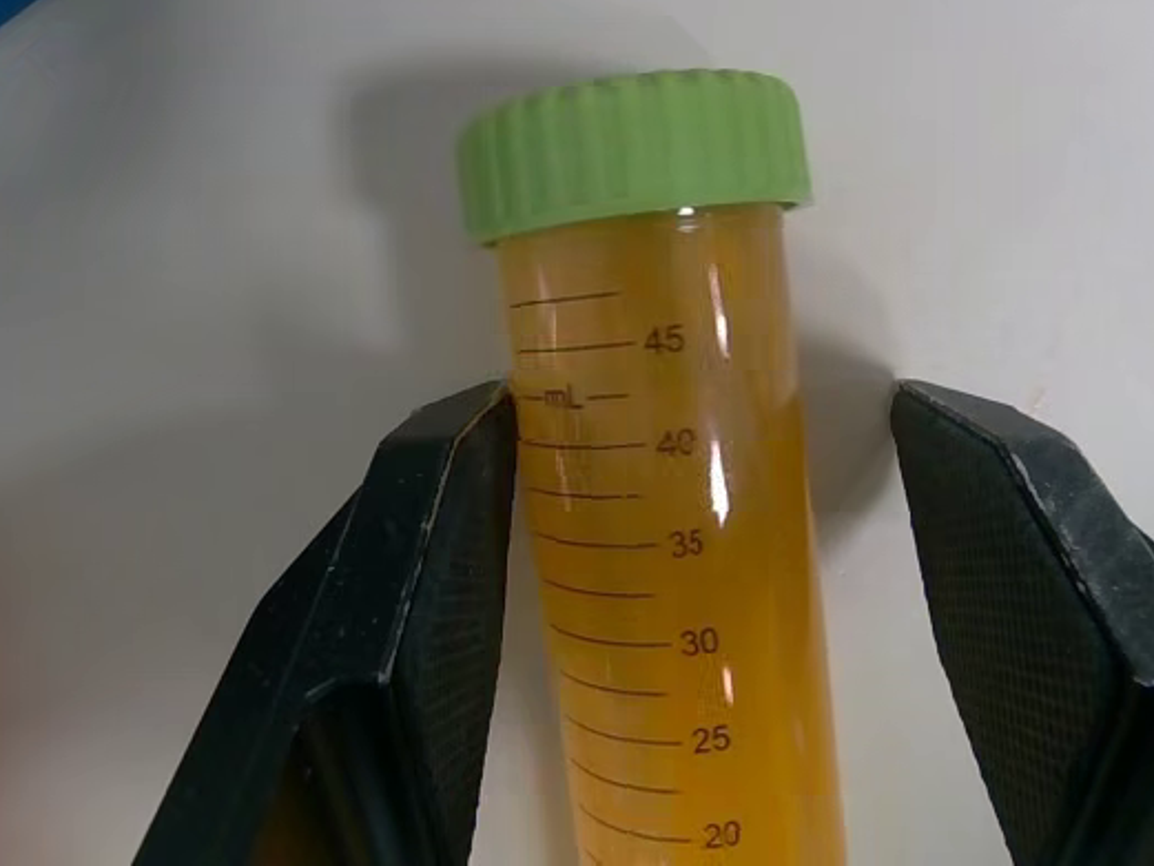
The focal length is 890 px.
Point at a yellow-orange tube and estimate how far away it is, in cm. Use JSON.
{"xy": [661, 537], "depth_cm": 8.8}
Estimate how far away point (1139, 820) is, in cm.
6.2
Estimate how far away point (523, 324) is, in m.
0.094
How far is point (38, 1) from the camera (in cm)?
11.1
